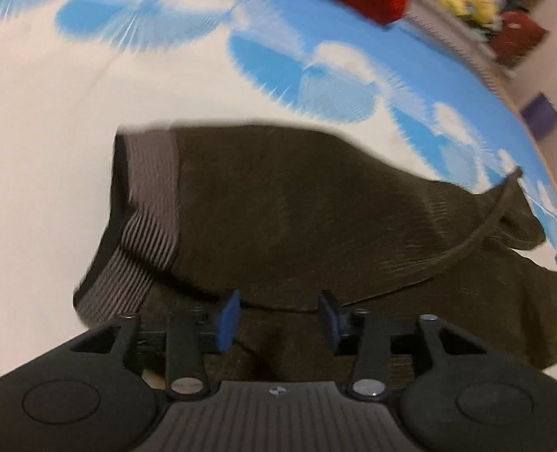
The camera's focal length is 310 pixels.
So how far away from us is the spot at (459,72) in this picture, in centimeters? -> 95.9
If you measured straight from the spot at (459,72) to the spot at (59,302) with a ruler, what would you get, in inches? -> 53.0
